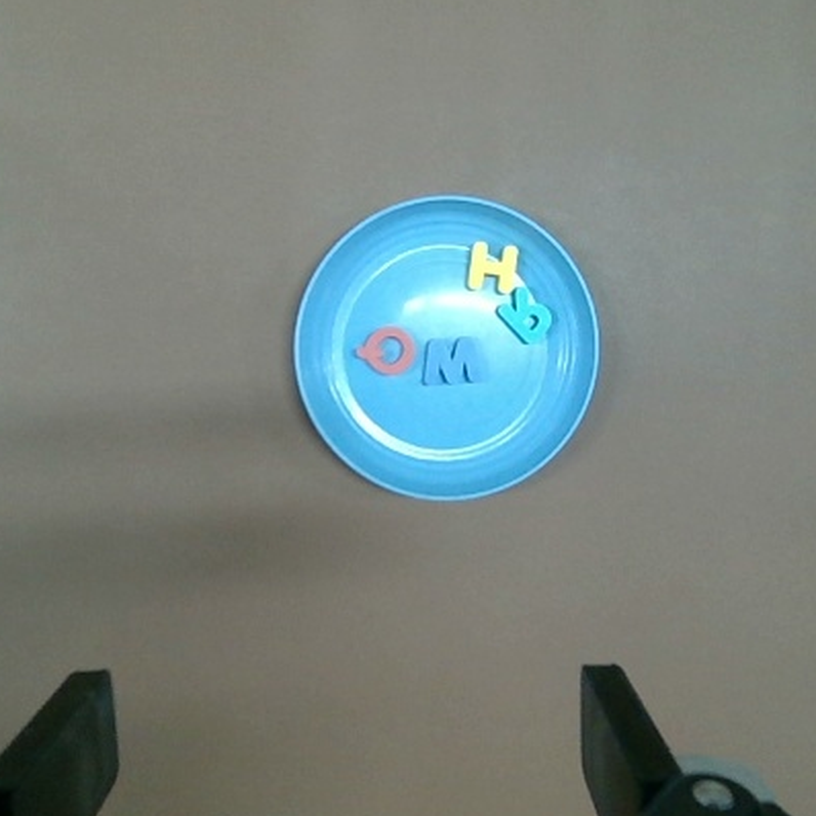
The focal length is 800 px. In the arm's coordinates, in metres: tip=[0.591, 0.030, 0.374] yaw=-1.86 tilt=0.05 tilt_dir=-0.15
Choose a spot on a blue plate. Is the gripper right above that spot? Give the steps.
Blue plate: pixel (445, 343)
Going straight down, the gripper lands at: (384, 439)
Error right in the picture ≈ 0.041 m
Error up in the picture ≈ 0.064 m
Picture right, in the arm's axes = (cos(yaw), sin(yaw)) = (cos(-1.86), sin(-1.86)) = (-0.285, -0.958)
Picture up, in the arm's axes = (-sin(yaw), cos(yaw)) = (0.958, -0.285)
Move = error right · picture right + error up · picture up = 0.041 · (-0.285, -0.958) + 0.064 · (0.958, -0.285) = (0.050, -0.058) m
New position = tip + move = (0.591, 0.030) + (0.050, -0.058) = (0.641, -0.028) m
Distance to move = √(0.050² + (-0.058)²) = 0.077 m
Lined up (within 0.02 m)? 0.077 ≥ 0.02, so no
